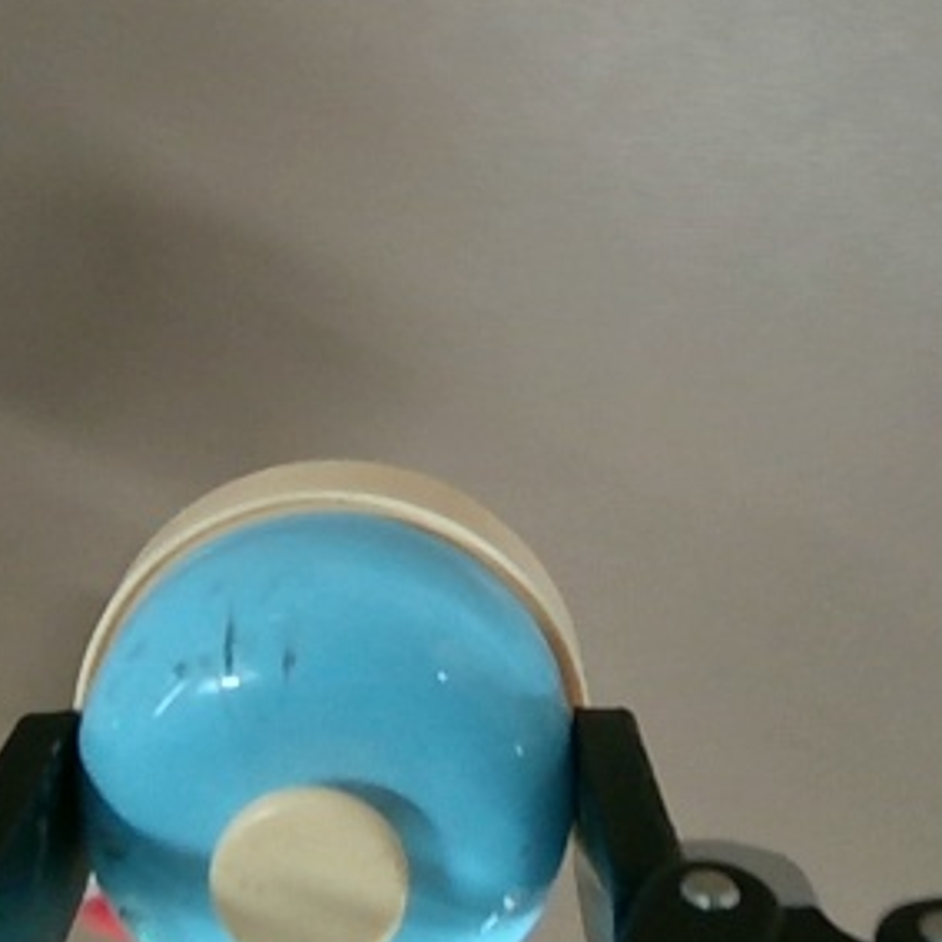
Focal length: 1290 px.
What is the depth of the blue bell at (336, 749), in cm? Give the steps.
Actual size ~ 5.5 cm
Endpoints: (77, 749), (572, 749)
Size in pixels = 572 - 77 = 495 px
Distance = focal length * actual size / size in pixels = 1290 * 5.5 / 495 = 14.3 cm
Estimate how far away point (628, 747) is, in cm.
14.4
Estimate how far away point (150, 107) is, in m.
0.305
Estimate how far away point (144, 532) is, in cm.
33.1
